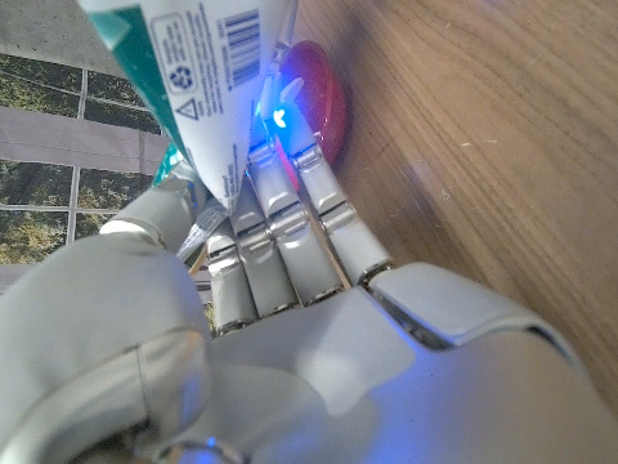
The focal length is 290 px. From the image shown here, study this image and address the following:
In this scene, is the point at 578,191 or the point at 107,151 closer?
the point at 578,191

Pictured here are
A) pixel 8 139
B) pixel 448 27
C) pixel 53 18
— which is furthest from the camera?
pixel 53 18

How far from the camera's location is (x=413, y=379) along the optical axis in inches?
2.30

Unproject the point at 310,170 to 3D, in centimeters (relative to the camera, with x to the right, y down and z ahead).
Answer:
(0.0, -2.4, 12.4)

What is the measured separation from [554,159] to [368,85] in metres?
0.179

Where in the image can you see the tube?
(196, 70)

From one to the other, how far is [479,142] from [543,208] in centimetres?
5.9

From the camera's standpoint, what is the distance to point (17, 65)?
25.92 inches

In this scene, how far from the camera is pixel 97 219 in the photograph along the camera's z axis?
1.797ft

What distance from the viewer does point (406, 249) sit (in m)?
0.265

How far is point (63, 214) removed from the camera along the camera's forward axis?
518 millimetres

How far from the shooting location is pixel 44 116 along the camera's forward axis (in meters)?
0.617

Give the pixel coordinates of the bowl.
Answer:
(314, 106)

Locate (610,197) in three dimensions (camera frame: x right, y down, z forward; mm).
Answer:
(154, -16, 171)

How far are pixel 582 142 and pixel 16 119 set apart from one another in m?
0.921

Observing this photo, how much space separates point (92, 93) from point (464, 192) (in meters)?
0.937

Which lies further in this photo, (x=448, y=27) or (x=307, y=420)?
(x=448, y=27)

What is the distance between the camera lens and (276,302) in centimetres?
10.4

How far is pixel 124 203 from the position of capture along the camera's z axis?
1.965 ft
